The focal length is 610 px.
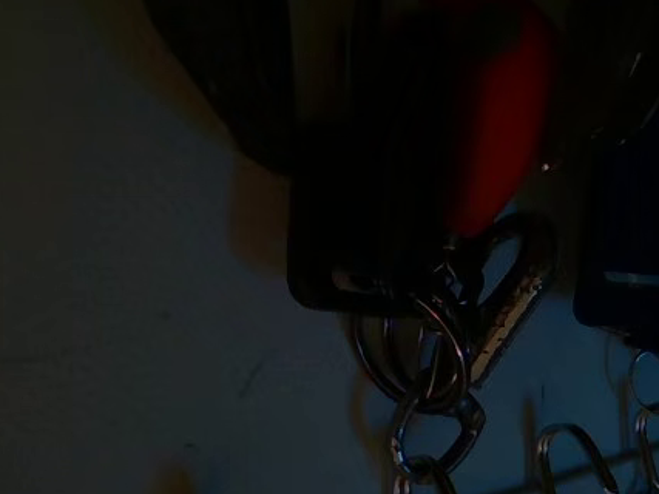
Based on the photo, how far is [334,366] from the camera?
0.12 meters

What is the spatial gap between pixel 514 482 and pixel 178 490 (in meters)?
0.08

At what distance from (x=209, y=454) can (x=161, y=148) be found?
0.05 metres

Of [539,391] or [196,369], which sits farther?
[539,391]

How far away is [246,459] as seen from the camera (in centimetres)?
11.0

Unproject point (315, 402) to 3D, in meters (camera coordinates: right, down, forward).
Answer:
(-0.003, 0.030, 0.117)

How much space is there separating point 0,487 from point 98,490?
0.01m

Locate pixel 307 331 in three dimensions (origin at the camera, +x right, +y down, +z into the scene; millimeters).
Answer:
(-4, 16, 117)

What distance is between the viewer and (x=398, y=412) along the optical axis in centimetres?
11.9

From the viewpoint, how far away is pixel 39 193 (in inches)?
3.85

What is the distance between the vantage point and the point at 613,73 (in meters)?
0.08

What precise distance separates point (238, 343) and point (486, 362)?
45mm

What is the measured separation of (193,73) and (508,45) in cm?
4.6

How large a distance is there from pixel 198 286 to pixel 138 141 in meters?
0.03

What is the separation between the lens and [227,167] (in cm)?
11.1

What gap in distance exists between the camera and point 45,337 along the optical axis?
98 millimetres

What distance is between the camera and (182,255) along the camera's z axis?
0.11m

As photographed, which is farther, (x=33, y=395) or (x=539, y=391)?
(x=539, y=391)

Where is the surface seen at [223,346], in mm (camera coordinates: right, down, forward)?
(-19, 18, 110)

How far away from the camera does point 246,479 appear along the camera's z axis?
110 mm

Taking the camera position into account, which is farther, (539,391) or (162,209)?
(539,391)
